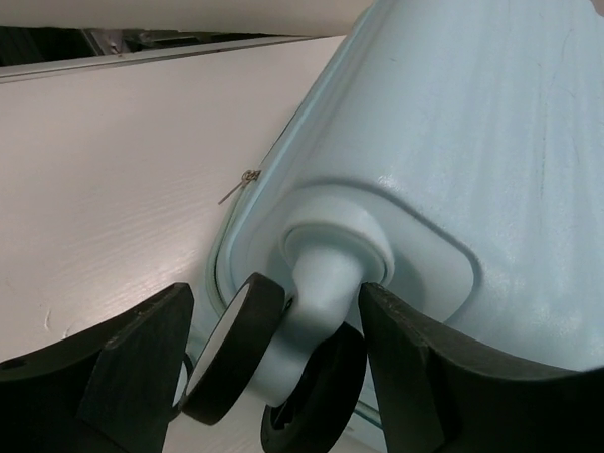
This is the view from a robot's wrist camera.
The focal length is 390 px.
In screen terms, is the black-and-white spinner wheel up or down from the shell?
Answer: Down
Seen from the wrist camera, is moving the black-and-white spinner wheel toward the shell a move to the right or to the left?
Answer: Right
